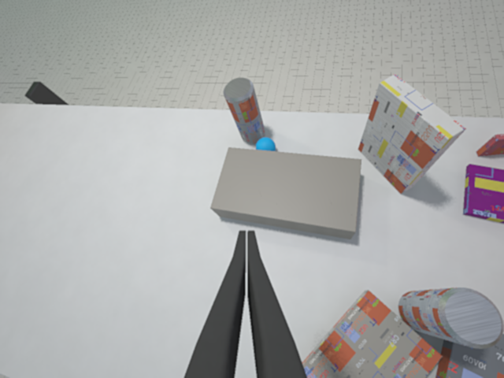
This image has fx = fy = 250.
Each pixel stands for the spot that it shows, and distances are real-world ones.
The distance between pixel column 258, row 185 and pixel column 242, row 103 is 140 mm.
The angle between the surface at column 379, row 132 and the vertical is 0°.
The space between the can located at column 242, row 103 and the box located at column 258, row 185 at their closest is 40 mm.
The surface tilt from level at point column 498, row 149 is 90°.
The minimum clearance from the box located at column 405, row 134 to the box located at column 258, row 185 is 33 mm.
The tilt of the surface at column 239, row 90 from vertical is 90°.
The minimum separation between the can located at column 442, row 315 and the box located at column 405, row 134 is 153 mm.
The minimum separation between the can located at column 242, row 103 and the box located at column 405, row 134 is 186 mm.
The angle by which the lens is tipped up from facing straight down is 26°.
